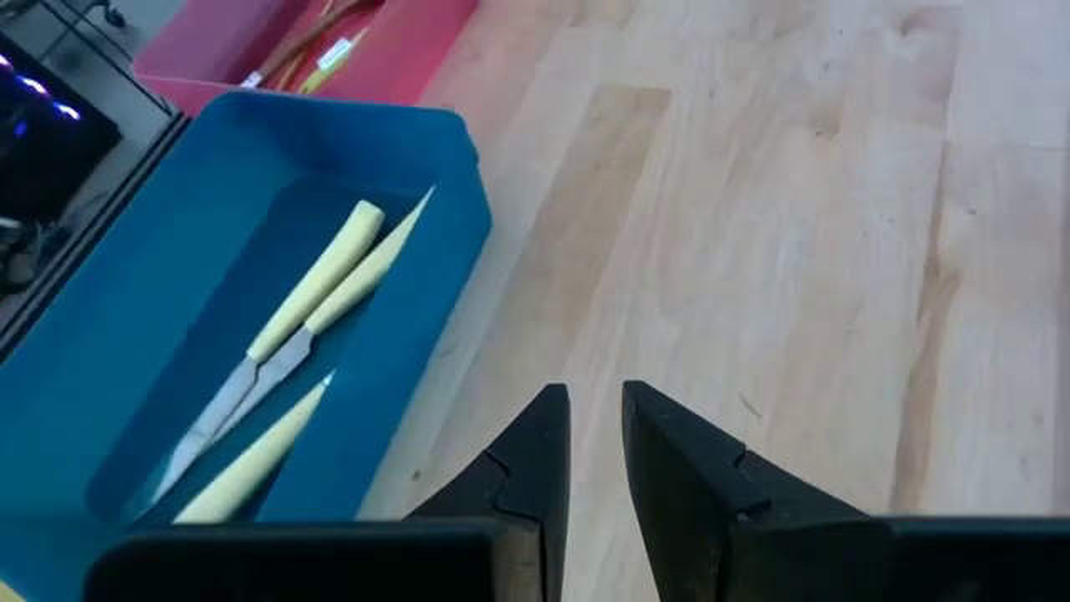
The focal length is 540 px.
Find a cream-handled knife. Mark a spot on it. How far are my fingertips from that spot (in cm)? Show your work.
Where the fingertips would meet: at (589, 401), depth ≈ 11.0 cm
Cream-handled knife: at (351, 243), depth ≈ 31.1 cm
Forward = object depth - fingertip depth = 31.1 - 11.0 = 20.1 cm
Right of the fingertips ≈ -11.8 cm
Down from the fingertips ≈ -5.6 cm
Straight-line distance = √(forward² + right² + down²) = √(20.1² + (-11.8)² + (-5.6)²) = 24.0 cm
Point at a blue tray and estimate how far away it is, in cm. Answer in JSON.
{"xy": [112, 373], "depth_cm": 30.8}
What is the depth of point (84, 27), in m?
2.449
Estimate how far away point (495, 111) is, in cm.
35.5
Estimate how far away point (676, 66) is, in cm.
33.2
